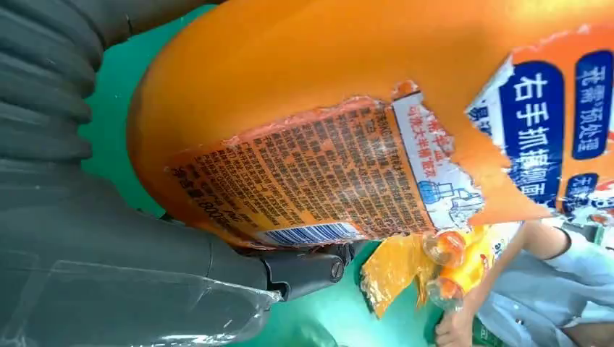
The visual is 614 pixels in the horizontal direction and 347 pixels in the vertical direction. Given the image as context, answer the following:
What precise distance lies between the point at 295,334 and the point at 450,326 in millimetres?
399

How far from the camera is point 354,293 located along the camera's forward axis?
41.8 centimetres

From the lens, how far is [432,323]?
25.09 inches

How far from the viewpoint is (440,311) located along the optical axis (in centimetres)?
64.6

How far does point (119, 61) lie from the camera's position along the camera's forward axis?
0.18 metres

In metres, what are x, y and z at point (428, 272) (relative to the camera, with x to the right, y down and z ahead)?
(0.210, 0.170, 0.544)

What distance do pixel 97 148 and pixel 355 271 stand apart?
1.055 feet

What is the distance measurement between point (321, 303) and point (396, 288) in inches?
6.27

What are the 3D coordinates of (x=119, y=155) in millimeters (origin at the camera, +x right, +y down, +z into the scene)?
(-120, -13, 198)

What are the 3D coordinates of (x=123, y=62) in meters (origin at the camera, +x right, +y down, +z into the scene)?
(-0.111, -0.068, 0.187)

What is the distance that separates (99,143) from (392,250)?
1.232ft

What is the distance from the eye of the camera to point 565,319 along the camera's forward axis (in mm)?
750

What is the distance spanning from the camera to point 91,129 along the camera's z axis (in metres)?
0.18

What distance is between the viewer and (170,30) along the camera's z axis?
199mm

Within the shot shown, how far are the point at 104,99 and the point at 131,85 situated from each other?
17mm

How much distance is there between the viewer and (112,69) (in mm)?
184

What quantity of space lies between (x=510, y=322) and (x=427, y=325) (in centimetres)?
36.2

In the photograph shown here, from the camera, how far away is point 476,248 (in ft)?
1.72
